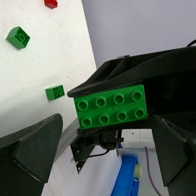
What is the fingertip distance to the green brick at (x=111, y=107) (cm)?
1.3

